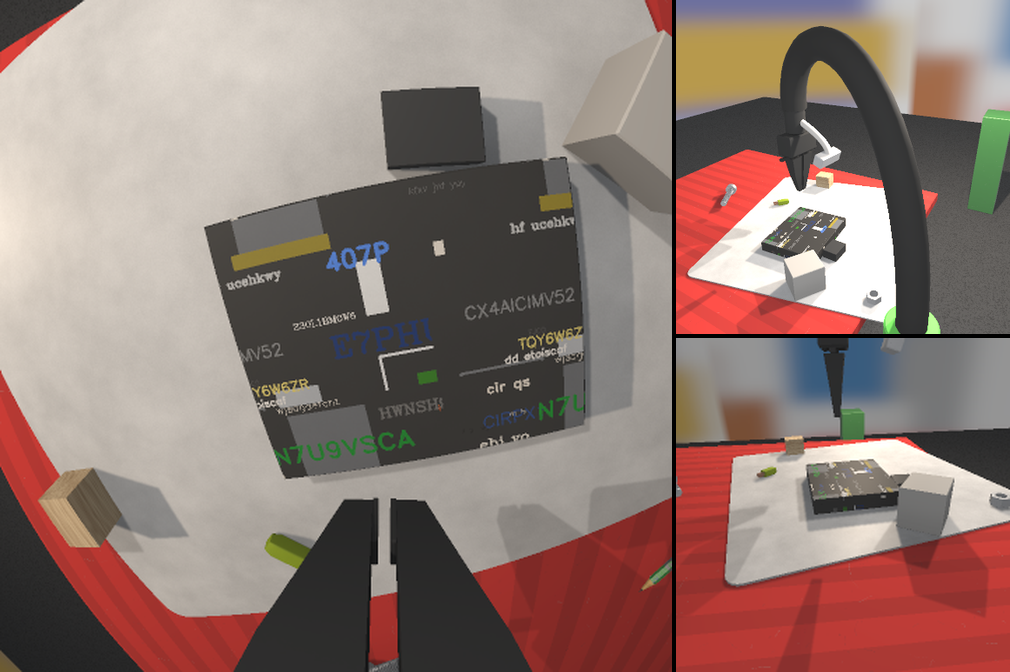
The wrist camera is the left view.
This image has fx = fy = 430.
vertical end effector jog to the plug at [286, 549] in wrist frame: Down: 5.4 inches
required lateral move for the plug at [286, 549]: Left
remaining end effector advance to the plug at [286, 549]: 4.2 inches
